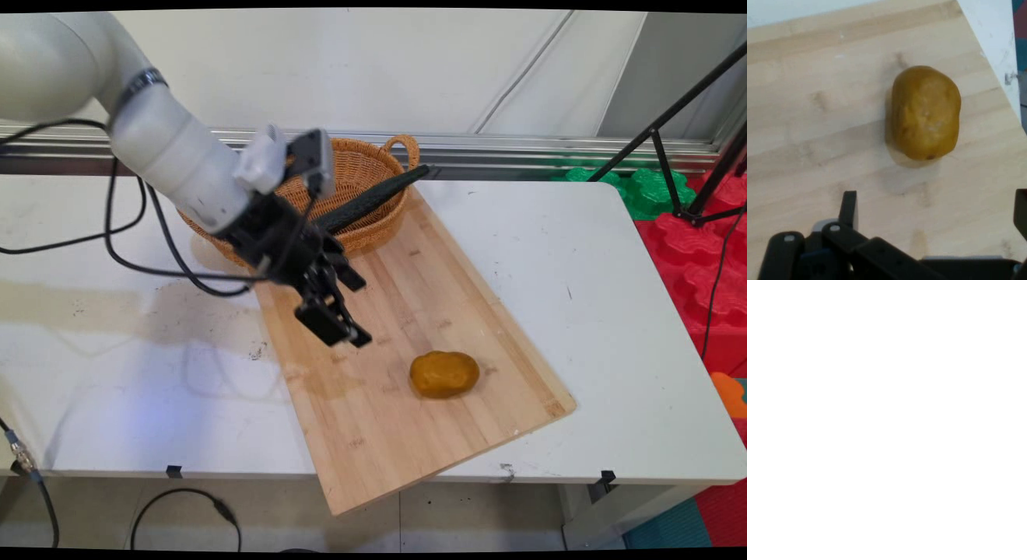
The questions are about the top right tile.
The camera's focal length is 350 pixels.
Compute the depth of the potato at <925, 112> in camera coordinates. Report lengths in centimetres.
Looks like 30.4 centimetres.
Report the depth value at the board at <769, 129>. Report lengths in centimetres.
Depth: 33.5 centimetres.
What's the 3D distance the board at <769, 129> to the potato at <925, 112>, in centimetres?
roughly 14.9 centimetres
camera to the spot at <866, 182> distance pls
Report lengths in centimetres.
That's 33.0 centimetres.
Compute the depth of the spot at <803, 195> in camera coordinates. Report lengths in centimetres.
Looks like 31.8 centimetres.
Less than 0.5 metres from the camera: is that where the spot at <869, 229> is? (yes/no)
Yes.
